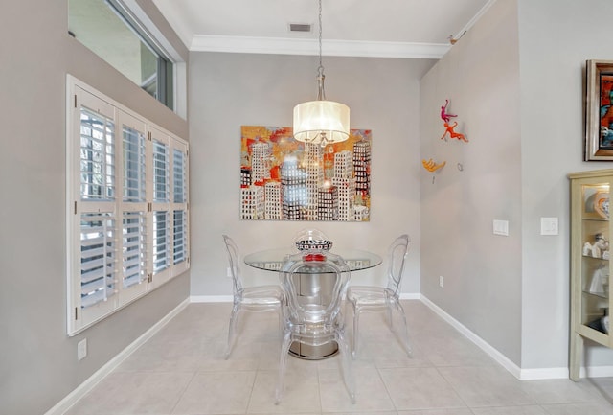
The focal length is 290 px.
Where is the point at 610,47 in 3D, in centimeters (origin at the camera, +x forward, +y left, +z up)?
(203, -216, 114)

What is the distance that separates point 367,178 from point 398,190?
442 millimetres

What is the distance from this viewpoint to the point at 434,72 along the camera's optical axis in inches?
129

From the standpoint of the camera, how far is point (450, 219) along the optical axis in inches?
116

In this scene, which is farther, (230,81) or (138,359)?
(230,81)

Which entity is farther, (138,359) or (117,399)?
(138,359)

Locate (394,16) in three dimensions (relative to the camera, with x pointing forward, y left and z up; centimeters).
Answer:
(304, -93, 203)

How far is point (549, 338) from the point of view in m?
2.01

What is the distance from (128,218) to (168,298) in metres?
1.15

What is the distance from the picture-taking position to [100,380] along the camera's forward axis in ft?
6.49

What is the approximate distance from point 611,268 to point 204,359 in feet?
9.31

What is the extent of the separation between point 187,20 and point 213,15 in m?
0.32

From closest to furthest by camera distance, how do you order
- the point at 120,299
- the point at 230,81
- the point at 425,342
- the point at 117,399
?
the point at 117,399, the point at 120,299, the point at 425,342, the point at 230,81

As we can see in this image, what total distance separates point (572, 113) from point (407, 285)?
7.99 ft

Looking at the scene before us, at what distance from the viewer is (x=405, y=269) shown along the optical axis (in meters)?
3.66

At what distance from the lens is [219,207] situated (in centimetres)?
355

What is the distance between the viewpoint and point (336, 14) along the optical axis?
118 inches

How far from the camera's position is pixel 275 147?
3.55 meters

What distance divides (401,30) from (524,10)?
151 cm

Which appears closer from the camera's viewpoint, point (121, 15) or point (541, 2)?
point (541, 2)

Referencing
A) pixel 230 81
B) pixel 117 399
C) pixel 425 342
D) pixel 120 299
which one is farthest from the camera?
pixel 230 81

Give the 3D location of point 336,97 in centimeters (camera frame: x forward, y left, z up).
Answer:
(361, -38, 139)

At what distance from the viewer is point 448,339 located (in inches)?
102
